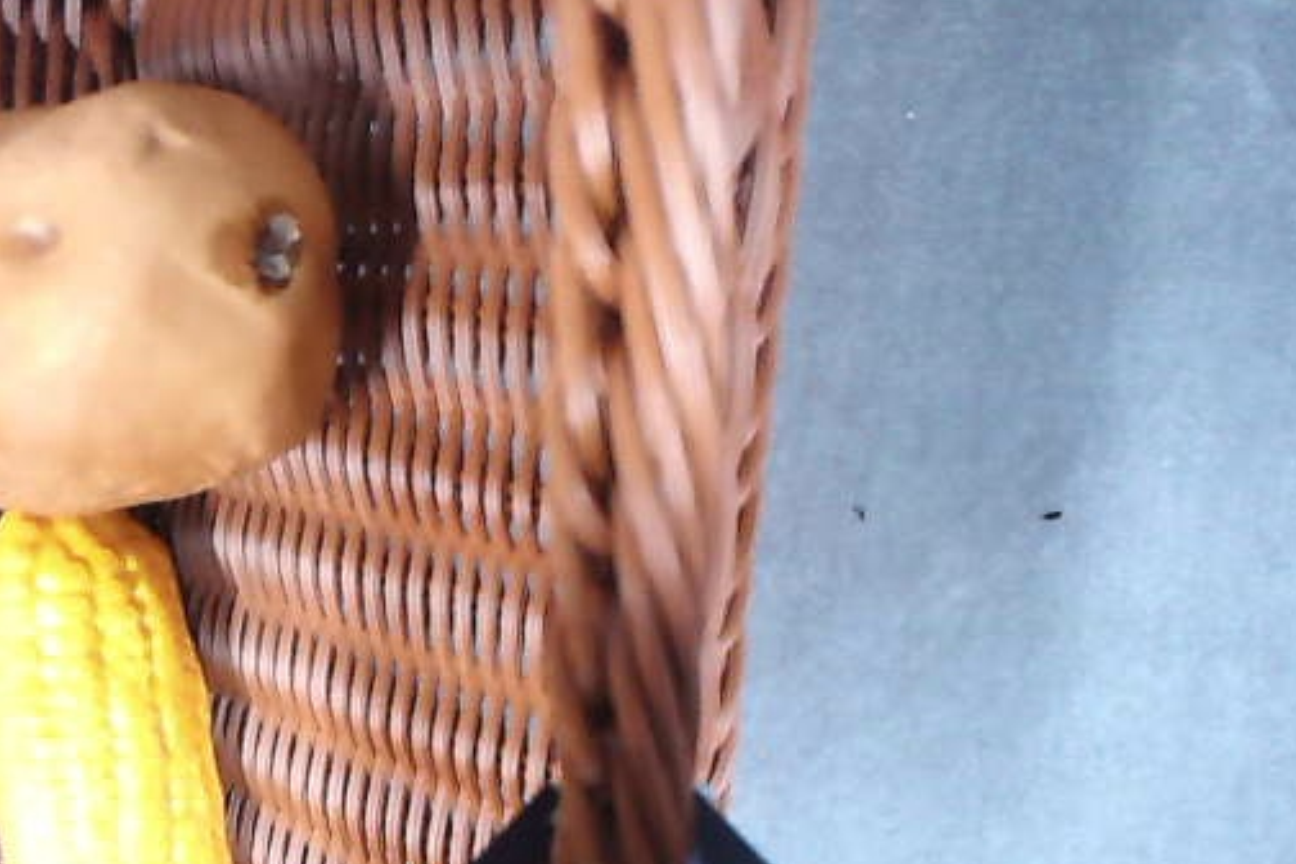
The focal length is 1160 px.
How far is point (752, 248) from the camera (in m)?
0.102
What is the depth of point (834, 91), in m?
0.340
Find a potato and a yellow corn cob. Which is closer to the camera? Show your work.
Potato: pixel (78, 299), depth: about 16.0 cm
Yellow corn cob: pixel (93, 721), depth: about 21.4 cm
Depths: 16.0 < 21.4
Closer: potato
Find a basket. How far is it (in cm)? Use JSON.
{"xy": [471, 600], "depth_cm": 18.7}
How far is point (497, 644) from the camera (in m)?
0.185
